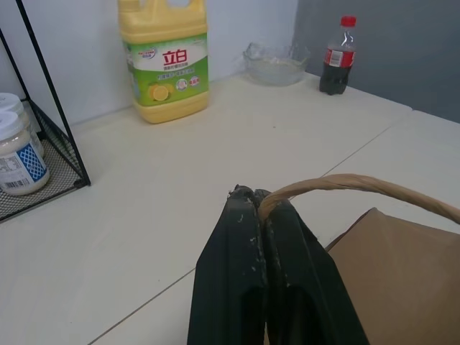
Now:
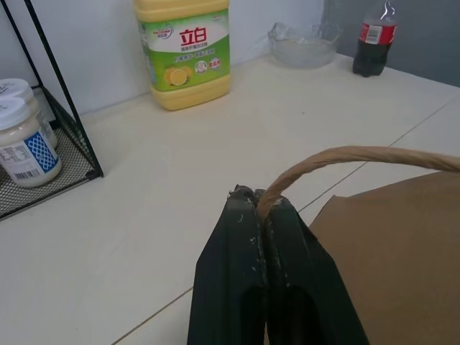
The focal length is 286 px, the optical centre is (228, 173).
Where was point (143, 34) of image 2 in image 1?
[128, 54]
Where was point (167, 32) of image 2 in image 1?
[151, 53]
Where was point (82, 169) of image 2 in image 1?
[69, 178]
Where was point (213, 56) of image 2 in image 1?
[192, 75]
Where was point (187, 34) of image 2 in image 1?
[169, 55]
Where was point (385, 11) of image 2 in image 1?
[345, 39]
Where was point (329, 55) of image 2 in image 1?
[298, 75]
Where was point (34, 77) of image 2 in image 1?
[21, 90]
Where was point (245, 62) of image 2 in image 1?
[222, 78]
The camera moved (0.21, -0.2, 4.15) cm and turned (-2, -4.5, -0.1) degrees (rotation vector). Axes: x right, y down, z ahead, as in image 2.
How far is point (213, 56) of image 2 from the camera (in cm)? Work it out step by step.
Match in image 1: (192, 75)
Lens distortion: small
Corrected for the turn = (192, 75) rotated by (2, 4.5, 0.1) degrees = (215, 64)
Shift in y = 64 - 56 = 8 px, too small to triangulate
Depth ~ 46.6 cm
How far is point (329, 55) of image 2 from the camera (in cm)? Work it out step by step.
Match in image 1: (298, 75)
Lens distortion: small
Corrected for the turn = (298, 75) rotated by (2, 4.5, 0.1) degrees = (324, 61)
Shift in y = 61 - 55 = 6 px, too small to triangulate
Depth ~ 62.7 cm
